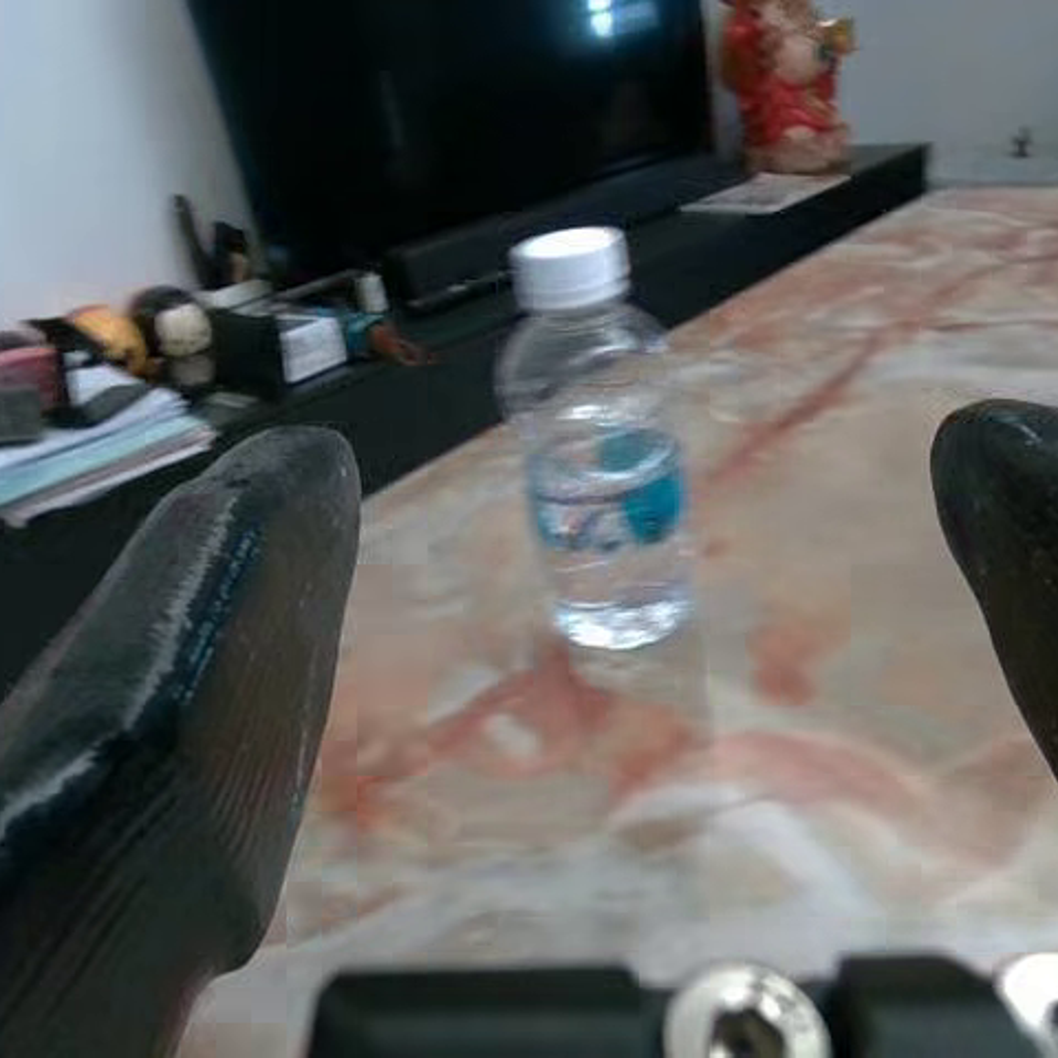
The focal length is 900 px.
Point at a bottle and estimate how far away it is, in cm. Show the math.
Location: (580, 380)
Edge pixels: (563, 233), (622, 648)
Size in the image = √((622 - 563)² + (648 - 233)²) = 419 px
Physical size ≈ 13.5 cm
Depth = focal length × physical size / size in the image = 900 × 13.5 / 419 = 29.0 cm
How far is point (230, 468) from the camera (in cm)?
7.7
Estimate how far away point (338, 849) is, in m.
0.251
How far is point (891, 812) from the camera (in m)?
0.229
